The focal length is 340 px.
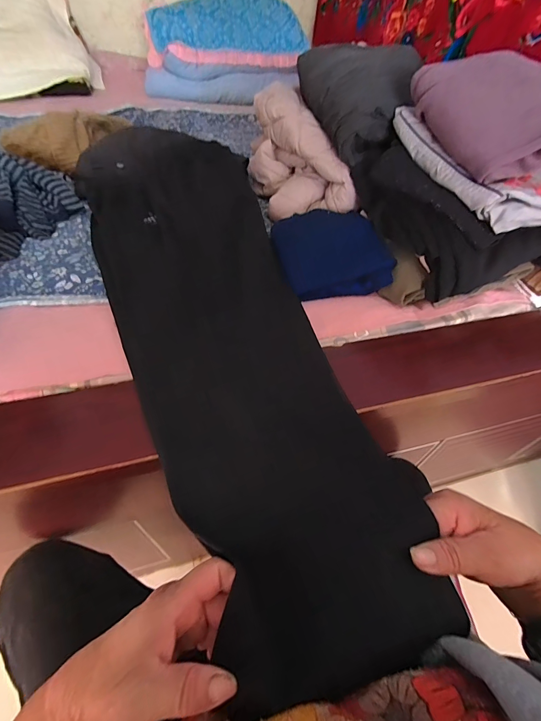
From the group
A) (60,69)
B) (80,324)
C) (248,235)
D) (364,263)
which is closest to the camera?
(80,324)

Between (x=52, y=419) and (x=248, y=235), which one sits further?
(x=248, y=235)

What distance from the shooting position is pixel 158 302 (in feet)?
1.666

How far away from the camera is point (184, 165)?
73.7cm

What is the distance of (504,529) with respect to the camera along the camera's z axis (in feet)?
0.827

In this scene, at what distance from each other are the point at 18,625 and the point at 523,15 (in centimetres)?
150.7

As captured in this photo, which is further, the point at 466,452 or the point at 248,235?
the point at 466,452

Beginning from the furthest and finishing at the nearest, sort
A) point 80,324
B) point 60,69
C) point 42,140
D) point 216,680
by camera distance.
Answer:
point 60,69 > point 42,140 > point 80,324 > point 216,680

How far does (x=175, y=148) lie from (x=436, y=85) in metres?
0.536

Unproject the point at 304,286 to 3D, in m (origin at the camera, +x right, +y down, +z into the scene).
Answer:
(0.055, -0.122, 0.553)

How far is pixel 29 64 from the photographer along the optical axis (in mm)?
1116

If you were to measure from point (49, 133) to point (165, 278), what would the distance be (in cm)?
57.5

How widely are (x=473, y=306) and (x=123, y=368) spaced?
1.910 ft

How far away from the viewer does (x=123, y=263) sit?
56.9 cm

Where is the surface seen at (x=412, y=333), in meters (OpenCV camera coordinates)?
(0.238, -0.046, 0.563)

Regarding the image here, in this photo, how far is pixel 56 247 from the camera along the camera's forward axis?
607mm

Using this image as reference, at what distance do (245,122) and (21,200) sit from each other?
852mm

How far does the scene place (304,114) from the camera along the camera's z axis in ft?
2.234

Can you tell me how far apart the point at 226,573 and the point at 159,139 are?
877mm

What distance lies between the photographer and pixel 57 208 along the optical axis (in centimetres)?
66.6

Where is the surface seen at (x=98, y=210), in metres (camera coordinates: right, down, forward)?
(-0.339, -0.295, 0.663)

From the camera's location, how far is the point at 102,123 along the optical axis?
2.878 feet
